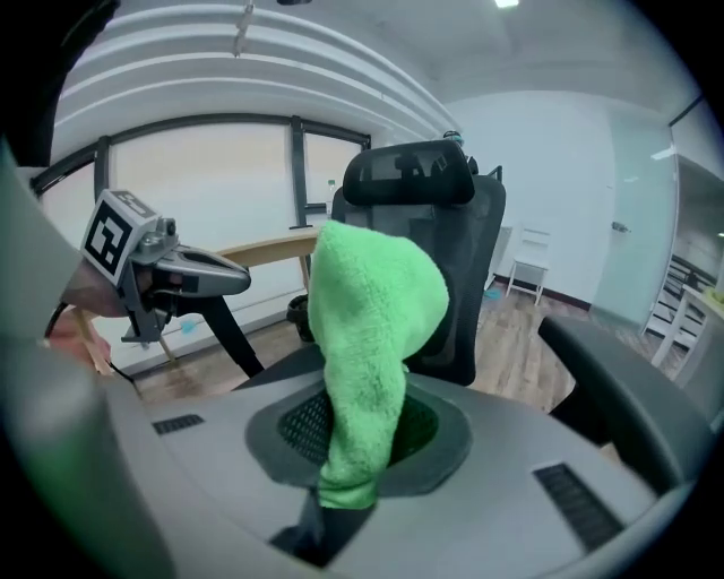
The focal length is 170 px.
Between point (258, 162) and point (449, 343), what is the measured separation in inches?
68.74

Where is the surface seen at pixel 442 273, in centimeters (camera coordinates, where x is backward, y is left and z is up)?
(-37.6, -18.6, 2.9)

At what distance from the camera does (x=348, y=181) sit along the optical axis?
0.45 meters

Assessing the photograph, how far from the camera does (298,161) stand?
1295mm

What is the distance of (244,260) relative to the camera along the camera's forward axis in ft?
1.59

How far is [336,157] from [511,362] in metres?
2.31

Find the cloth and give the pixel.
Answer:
(368,352)

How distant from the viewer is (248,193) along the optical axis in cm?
114.7

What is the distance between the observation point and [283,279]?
158.7 centimetres

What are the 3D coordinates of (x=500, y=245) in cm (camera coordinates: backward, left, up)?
(-179.9, -175.2, 50.5)

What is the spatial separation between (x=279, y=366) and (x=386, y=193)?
22.01 inches

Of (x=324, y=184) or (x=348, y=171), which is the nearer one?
(x=348, y=171)

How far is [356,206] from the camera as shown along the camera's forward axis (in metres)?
0.51

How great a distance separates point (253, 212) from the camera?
1224mm

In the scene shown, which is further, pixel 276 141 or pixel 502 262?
pixel 502 262

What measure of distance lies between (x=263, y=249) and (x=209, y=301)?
28.1cm

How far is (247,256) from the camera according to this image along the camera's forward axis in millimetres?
480
